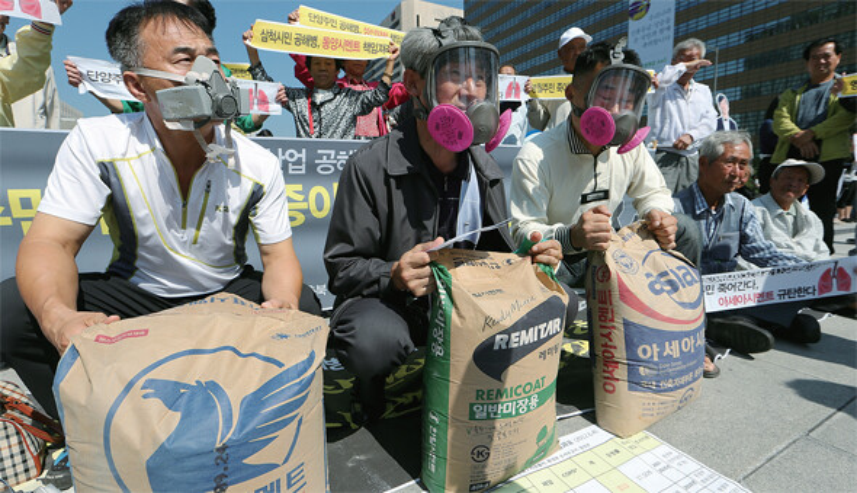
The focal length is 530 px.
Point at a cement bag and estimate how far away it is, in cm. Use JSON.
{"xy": [644, 330], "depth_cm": 125.1}
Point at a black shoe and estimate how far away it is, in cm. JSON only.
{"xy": [740, 335], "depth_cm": 175.1}
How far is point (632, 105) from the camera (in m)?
1.44
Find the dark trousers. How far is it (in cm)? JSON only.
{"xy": [385, 341], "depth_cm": 116.3}
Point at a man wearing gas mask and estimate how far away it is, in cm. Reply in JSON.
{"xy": [417, 204], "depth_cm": 130.4}
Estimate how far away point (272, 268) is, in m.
1.22
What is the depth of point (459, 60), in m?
1.19
